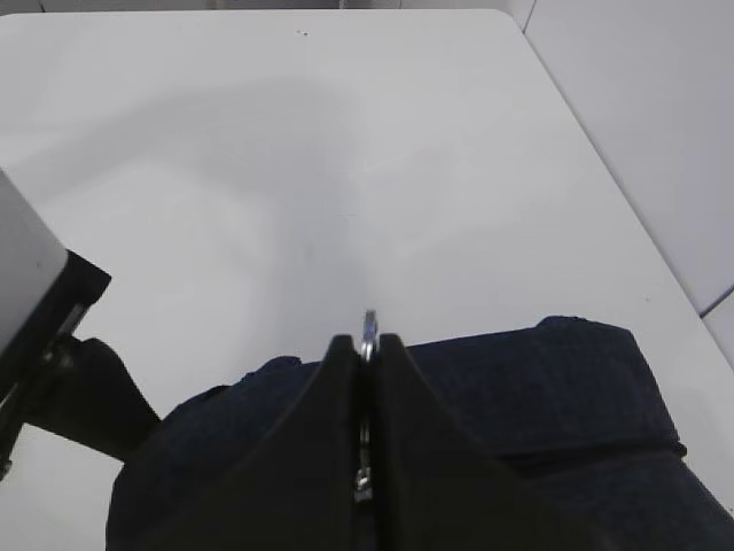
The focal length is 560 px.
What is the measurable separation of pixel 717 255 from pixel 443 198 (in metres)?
0.233

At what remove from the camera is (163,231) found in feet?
1.519

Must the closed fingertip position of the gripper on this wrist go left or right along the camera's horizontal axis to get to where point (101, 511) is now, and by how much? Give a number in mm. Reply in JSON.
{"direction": "left", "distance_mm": 159}

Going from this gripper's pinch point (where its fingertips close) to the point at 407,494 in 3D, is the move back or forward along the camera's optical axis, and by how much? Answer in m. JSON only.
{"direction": "back", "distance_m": 0.055}

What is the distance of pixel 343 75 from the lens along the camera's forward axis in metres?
0.622

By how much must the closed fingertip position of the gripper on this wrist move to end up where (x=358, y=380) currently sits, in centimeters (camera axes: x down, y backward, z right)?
(-0.3, 2.1, -0.1)

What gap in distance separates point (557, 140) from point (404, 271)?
0.835ft

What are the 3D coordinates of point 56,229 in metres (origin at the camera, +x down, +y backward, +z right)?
(-0.020, -0.453, -0.250)

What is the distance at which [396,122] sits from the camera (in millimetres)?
587

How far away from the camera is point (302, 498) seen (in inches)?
2.55

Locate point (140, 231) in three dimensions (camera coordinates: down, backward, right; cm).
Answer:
(-1.9, -46.0, -18.7)

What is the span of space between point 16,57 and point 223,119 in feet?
0.721

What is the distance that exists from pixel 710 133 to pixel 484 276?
218 millimetres

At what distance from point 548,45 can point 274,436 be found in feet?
2.317

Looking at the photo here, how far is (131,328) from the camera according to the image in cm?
40.9

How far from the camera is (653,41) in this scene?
523mm

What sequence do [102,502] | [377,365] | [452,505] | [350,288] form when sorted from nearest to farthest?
[452,505] < [377,365] < [102,502] < [350,288]

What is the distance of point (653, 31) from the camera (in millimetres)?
522

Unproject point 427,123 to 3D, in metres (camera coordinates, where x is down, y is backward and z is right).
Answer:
(-0.138, -0.592, 0.060)

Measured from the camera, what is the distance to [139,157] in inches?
19.98

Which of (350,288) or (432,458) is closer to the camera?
(432,458)

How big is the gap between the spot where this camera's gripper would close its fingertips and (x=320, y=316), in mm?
318

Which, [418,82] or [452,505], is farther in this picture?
[418,82]

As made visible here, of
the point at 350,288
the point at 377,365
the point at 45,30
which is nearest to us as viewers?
the point at 377,365

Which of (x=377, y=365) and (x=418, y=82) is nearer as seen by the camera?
(x=377, y=365)

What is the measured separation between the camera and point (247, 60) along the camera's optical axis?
61.4 centimetres

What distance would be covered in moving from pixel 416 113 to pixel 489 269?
0.678ft
